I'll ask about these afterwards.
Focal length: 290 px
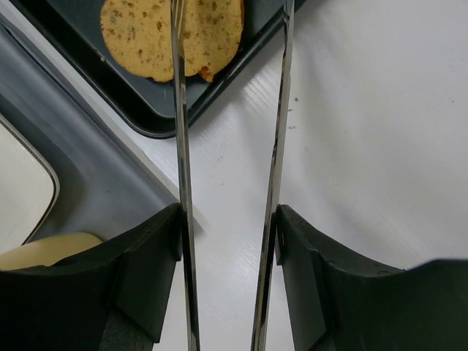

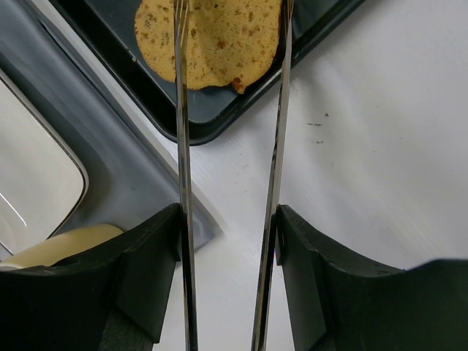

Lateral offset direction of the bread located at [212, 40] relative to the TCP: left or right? left
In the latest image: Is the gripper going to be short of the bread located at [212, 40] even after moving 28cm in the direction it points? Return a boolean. false
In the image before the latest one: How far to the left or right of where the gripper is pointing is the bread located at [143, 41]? left by 6.8cm
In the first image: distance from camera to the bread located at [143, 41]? approximately 21.4cm
